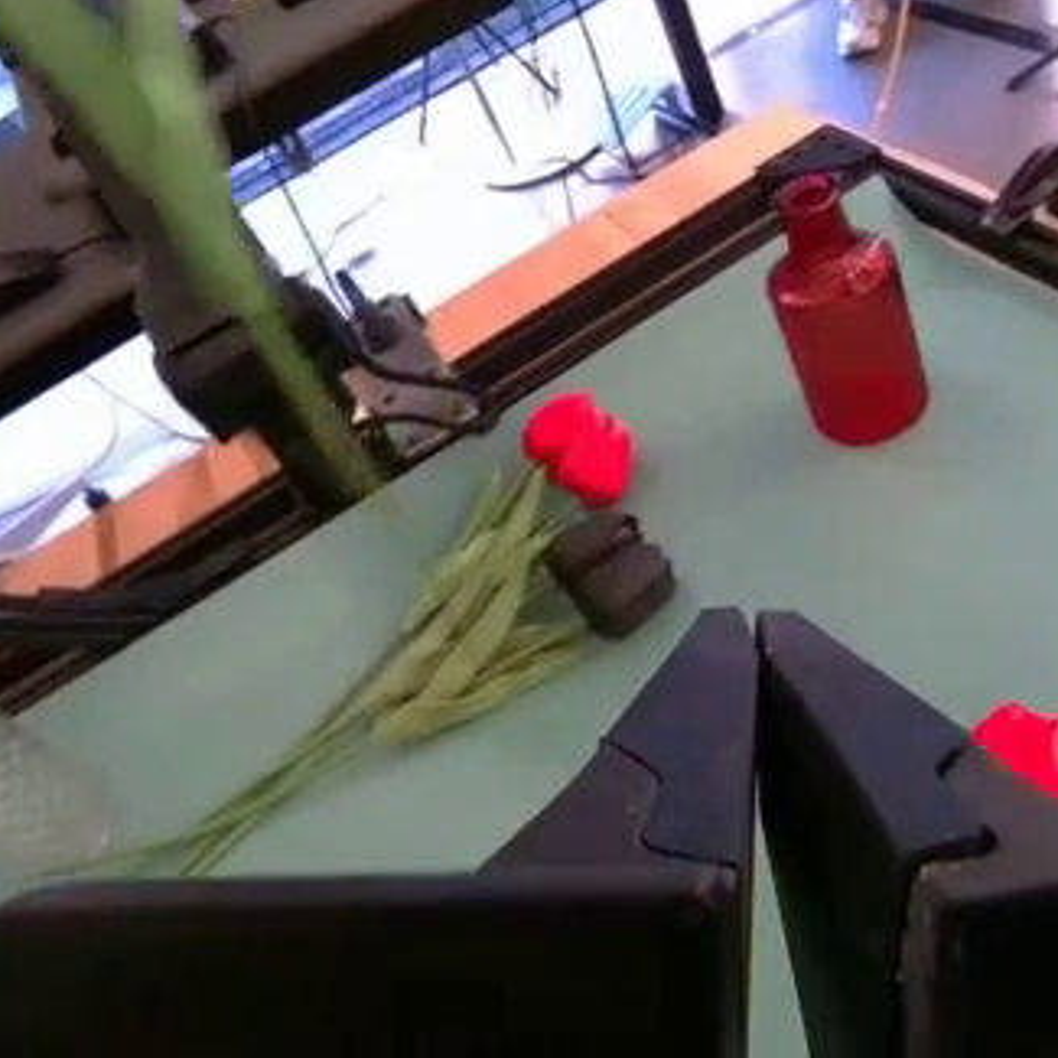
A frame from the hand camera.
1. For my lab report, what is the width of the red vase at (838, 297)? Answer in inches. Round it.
roughly 2 inches
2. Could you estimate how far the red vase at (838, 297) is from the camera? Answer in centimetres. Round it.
That's 46 centimetres.
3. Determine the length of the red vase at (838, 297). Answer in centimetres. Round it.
close to 13 centimetres
